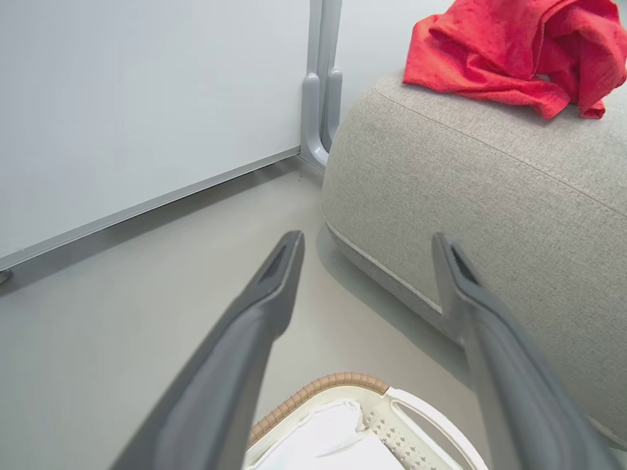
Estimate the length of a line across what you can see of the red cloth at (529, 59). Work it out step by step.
Physical size ≈ 22.2 cm
Edge pixels: (407, 59), (626, 59)
Size in the image = 626 − 407 = 219 px
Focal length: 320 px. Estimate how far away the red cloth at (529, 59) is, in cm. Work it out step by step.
Distance = focal length × physical size / size in the image = 320 × 22.2 / 219 = 32.4 cm
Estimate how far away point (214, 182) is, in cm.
60.5
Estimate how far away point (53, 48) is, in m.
0.329
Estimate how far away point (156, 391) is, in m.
0.390
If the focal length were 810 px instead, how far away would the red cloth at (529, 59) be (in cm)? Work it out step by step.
Distance = focal length × physical size / size in the image = 810 × 22.2 / 219 = 82.1 cm
